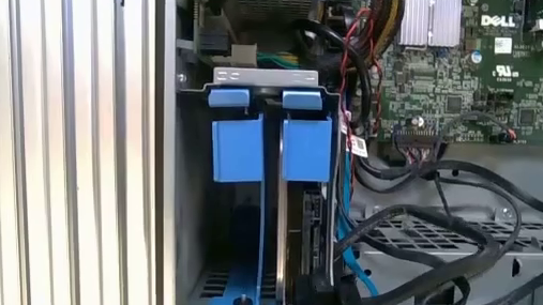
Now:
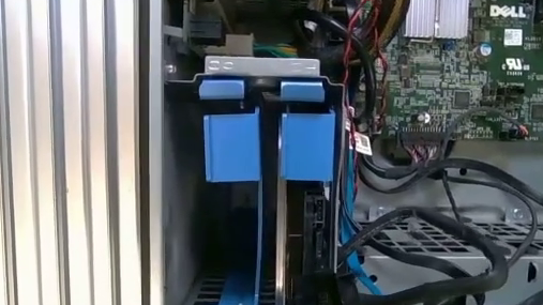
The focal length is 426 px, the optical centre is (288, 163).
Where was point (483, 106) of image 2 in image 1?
[474, 111]
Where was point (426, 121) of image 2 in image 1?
[420, 125]
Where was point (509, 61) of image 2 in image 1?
[499, 68]
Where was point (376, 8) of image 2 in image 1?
[372, 19]
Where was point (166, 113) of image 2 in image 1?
[178, 120]
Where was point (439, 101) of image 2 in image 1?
[432, 105]
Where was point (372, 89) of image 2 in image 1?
[367, 95]
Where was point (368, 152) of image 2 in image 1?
[364, 154]
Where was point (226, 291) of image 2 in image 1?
[230, 284]
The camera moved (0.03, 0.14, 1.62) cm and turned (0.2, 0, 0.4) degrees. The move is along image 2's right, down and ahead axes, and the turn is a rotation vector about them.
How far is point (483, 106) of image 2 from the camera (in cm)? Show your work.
Match in image 1: (474, 111)
Lens distortion: small
Without the rotation = (474, 111) rotated by (-0.2, 0, -0.4) degrees = (474, 111)
Parallax in x = 474 - 483 = -9 px, too small to triangulate
Depth by eye ~ 30.2 cm
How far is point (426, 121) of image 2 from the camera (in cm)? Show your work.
Match in image 1: (420, 125)
Lens distortion: small
Without the rotation = (420, 125) rotated by (-0.2, 0, -0.4) degrees = (420, 126)
Parallax in x = 420 - 426 = -6 px, too small to triangulate
Depth by eye ~ 30.4 cm
